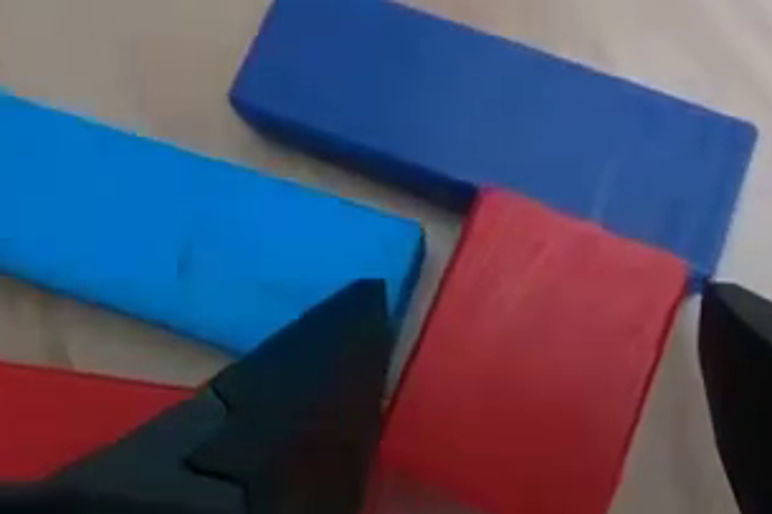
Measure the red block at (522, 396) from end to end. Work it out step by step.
Real span ~ 3.6 cm
Endpoints: (479, 507), (591, 224)
Span in the image = sqrt((591 - 479)**2 + (507 - 224)**2) = 304 px
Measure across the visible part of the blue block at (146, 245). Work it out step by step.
Real span ~ 2.3 cm
Endpoints: (125, 313), (178, 147)
Span in the image = sqrt((178 - 125)**2 + (313 - 147)**2) = 174 px
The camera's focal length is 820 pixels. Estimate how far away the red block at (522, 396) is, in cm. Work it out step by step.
Distance = focal length * real span / span in the image = 820 * 3.6 / 304 = 9.7 cm
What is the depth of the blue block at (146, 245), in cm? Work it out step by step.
Distance = focal length * real span / span in the image = 820 * 2.3 / 174 = 10.8 cm
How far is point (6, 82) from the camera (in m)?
0.13
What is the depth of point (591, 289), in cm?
10.0
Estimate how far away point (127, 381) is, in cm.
10.4
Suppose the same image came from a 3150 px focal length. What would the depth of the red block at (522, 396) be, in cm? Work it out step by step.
Distance = focal length * real span / span in the image = 3150 * 3.6 / 304 = 37.3 cm
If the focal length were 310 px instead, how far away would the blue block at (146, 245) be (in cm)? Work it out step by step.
Distance = focal length * real span / span in the image = 310 * 2.3 / 174 = 4.1 cm
